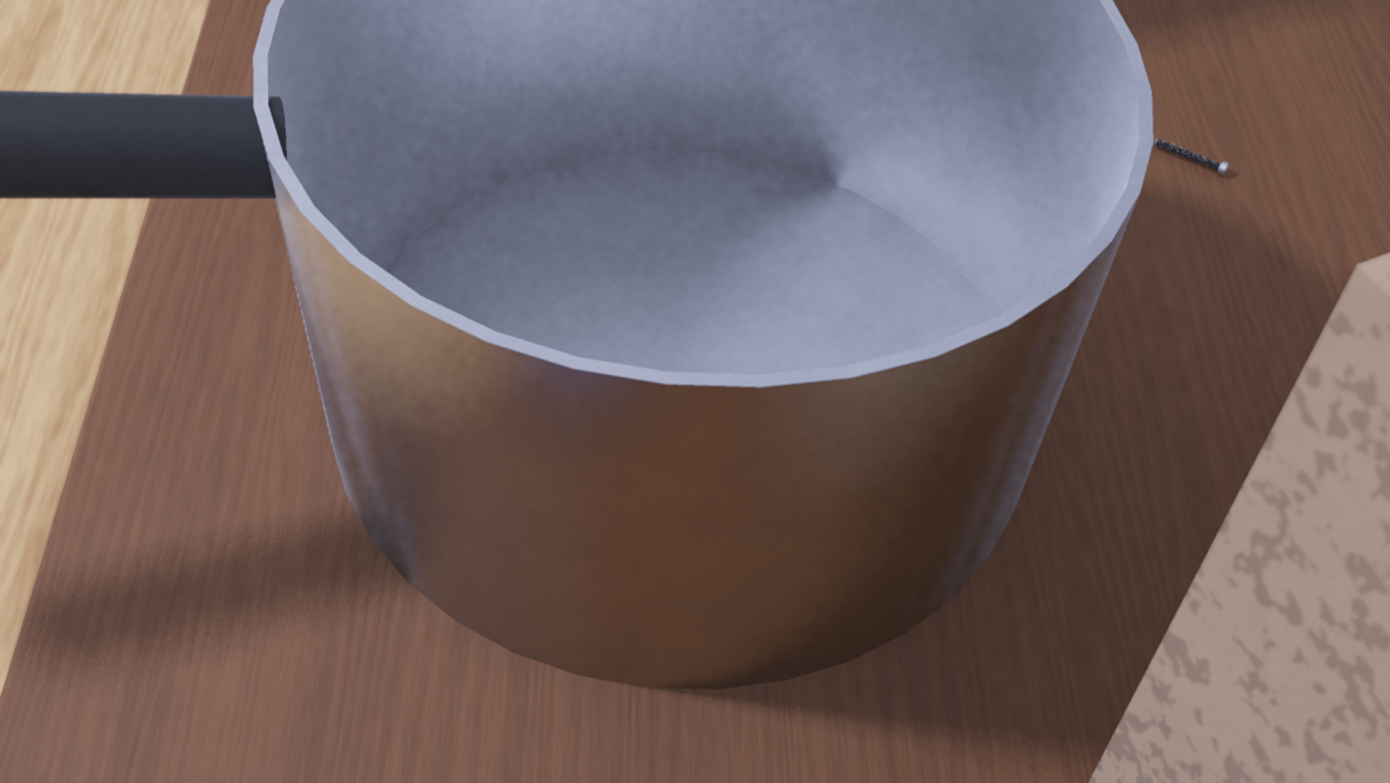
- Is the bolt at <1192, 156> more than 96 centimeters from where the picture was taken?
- no
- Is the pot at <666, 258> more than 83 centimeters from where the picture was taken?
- no
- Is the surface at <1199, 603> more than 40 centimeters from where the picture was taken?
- no
